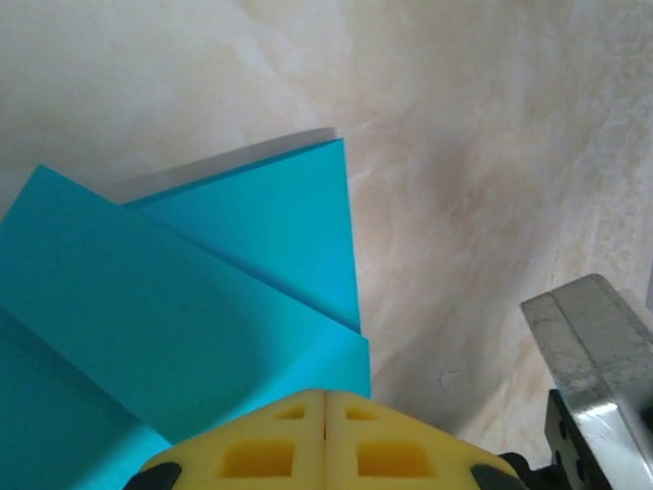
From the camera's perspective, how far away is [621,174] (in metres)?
0.340

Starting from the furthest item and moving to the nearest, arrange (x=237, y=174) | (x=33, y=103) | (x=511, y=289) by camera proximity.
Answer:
(x=511, y=289), (x=237, y=174), (x=33, y=103)

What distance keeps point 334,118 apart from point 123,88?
0.172 ft

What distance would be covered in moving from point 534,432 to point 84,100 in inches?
12.37

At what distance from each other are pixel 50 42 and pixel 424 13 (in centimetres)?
10.2

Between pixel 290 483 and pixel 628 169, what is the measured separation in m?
0.384

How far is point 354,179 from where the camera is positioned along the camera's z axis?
0.125 m

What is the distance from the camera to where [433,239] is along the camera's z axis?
0.526 ft

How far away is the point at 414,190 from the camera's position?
0.147 metres

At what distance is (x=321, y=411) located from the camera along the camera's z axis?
0.081 metres

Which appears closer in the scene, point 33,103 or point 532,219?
point 33,103

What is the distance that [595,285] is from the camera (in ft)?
0.406

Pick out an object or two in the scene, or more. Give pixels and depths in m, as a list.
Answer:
- paper (186, 299): 0.087 m
- grey metal block (615, 365): 0.102 m

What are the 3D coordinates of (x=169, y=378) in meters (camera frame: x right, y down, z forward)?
(-0.029, 0.025, 0.087)

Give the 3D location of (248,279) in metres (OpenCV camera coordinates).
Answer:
(-0.016, 0.007, 0.098)

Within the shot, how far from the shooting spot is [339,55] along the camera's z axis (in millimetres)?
112

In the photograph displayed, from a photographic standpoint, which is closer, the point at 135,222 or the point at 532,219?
the point at 135,222

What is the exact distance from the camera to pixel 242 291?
9.7cm
